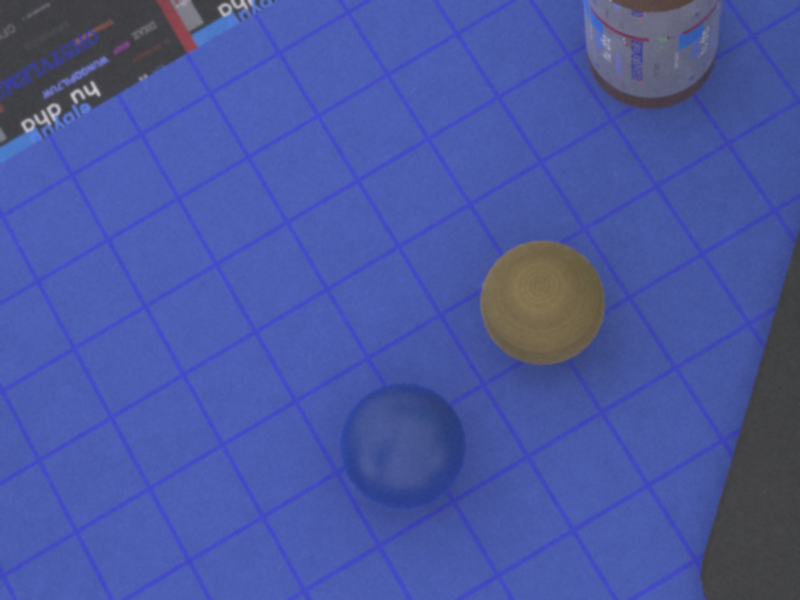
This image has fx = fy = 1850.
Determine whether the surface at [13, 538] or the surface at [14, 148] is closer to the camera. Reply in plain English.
Of the two, the surface at [13, 538] and the surface at [14, 148], the one nearest the camera is the surface at [13, 538].
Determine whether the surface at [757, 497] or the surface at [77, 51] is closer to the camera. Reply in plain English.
Of the two, the surface at [757, 497] and the surface at [77, 51], the one nearest the camera is the surface at [757, 497].
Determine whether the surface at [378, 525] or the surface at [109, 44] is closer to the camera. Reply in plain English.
Of the two, the surface at [378, 525] and the surface at [109, 44], the one nearest the camera is the surface at [378, 525].
